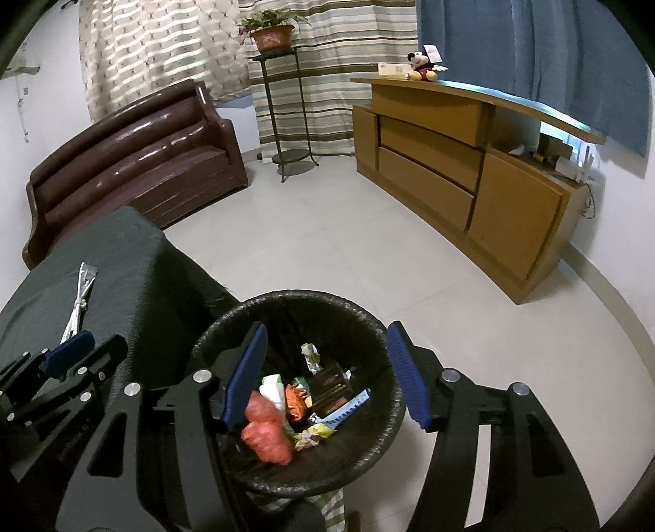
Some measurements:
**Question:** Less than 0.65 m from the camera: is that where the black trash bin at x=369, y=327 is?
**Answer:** yes

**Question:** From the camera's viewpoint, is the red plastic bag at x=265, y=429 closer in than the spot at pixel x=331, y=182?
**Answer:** yes

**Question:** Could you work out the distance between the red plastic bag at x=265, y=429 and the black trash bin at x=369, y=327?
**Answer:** roughly 0.161 m

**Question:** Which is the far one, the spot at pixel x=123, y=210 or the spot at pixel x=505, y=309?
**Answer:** the spot at pixel x=505, y=309

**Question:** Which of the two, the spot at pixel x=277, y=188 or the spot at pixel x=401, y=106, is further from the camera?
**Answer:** the spot at pixel x=277, y=188

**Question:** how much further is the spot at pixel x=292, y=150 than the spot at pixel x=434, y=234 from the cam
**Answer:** roughly 0.645 m

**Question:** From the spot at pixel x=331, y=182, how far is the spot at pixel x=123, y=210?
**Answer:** roughly 1.300 m

